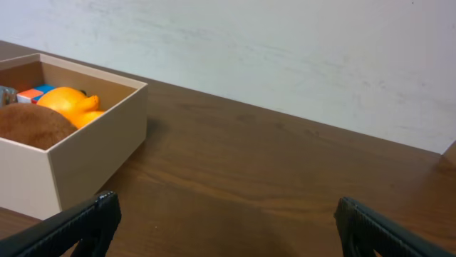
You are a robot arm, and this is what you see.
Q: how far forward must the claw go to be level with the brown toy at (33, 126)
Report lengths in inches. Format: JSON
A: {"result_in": 5.4}
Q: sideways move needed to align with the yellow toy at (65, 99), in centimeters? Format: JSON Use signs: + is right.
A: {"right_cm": -22.1}
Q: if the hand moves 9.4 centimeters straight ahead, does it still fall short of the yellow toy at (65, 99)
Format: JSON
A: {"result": true}
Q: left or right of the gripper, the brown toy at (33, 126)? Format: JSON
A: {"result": "left"}
